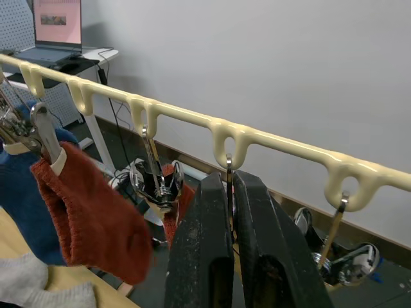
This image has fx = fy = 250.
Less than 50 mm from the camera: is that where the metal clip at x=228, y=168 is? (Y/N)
N
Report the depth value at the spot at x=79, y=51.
around 1064 mm
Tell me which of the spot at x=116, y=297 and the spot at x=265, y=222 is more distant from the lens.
the spot at x=116, y=297
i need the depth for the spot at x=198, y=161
around 1288 mm
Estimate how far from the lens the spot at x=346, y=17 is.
around 661 mm
